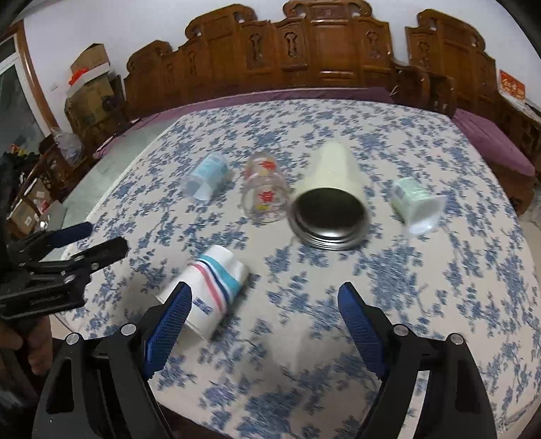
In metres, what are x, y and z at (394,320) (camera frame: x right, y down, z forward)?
(0.131, 0.104, 0.182)

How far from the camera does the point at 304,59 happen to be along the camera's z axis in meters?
1.02

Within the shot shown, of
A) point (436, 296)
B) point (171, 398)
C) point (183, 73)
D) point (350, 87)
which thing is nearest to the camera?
point (171, 398)

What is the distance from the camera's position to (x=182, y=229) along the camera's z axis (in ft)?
1.06

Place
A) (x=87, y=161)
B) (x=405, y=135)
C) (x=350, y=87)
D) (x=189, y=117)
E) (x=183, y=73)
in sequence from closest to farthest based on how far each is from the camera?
(x=405, y=135) → (x=189, y=117) → (x=350, y=87) → (x=183, y=73) → (x=87, y=161)

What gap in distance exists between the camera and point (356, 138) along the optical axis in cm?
42.4

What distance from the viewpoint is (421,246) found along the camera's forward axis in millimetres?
231

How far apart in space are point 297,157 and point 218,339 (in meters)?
0.33

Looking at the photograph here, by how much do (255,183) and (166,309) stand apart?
20.8cm

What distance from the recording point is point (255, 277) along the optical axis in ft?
0.82

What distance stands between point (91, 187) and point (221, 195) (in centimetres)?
58.7

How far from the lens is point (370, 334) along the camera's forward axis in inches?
2.92

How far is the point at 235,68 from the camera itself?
116.3 cm

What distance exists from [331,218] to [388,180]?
15.3cm

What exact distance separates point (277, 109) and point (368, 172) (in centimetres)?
39.5

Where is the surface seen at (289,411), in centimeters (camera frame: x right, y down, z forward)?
(1.9, 17.8, 14.2)

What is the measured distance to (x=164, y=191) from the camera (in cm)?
41.1

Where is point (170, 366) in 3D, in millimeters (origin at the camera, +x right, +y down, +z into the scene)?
(-112, 164, 183)

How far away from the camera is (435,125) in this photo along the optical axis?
1.450 feet

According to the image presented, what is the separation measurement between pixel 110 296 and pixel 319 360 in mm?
313

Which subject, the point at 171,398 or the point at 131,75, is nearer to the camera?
the point at 171,398

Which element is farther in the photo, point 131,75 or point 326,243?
point 131,75

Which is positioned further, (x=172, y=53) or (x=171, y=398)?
(x=172, y=53)
